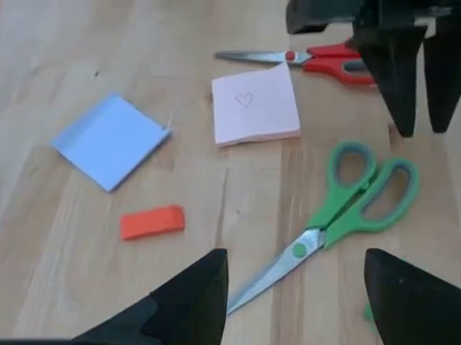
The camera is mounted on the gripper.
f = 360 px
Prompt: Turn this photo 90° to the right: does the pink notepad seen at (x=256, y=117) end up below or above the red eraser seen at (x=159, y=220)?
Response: Below.

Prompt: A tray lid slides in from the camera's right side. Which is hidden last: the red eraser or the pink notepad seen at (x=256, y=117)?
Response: The red eraser.

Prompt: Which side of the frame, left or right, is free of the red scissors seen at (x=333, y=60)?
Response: Left.

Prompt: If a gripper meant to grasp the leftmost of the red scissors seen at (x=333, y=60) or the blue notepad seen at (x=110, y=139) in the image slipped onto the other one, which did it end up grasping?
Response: The red scissors.

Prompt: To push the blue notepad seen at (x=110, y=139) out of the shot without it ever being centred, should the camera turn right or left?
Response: Right.

